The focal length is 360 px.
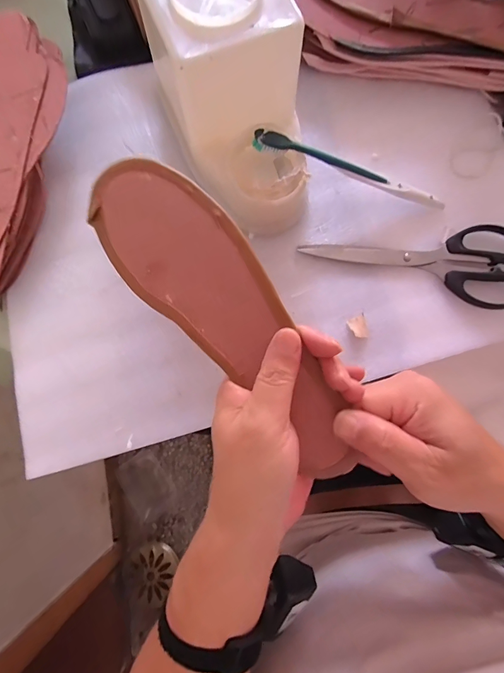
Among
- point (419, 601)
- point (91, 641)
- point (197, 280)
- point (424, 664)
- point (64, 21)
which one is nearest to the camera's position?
point (197, 280)

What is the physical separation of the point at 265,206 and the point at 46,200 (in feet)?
0.70

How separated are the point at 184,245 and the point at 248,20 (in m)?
0.17

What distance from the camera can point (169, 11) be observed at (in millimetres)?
249

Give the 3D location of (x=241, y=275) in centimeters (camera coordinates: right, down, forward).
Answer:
(-0.7, -3.9, 23.1)

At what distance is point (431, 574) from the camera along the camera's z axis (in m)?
0.32

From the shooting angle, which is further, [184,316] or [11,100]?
[11,100]

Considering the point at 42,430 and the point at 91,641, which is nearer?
the point at 42,430

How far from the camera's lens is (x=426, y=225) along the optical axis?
1.115 feet

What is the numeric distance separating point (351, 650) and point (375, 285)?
28.4cm

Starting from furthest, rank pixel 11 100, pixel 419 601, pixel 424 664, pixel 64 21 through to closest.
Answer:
pixel 64 21 > pixel 11 100 > pixel 419 601 > pixel 424 664

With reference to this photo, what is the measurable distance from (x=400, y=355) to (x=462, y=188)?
17.7 centimetres

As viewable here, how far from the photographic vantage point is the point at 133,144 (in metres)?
0.36

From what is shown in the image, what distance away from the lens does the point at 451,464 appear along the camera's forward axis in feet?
0.69

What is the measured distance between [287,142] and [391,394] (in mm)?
218

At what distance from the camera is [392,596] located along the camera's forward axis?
0.991 ft

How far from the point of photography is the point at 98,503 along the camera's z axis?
829 millimetres

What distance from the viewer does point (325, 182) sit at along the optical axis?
13.71 inches

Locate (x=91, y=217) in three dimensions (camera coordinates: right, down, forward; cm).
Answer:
(-10.8, -8.0, 24.2)

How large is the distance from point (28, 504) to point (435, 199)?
0.70 metres

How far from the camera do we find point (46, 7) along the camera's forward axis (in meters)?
0.41

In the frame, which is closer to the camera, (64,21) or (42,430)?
(42,430)

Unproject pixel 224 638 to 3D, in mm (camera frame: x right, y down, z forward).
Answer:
(-18, 205, 248)
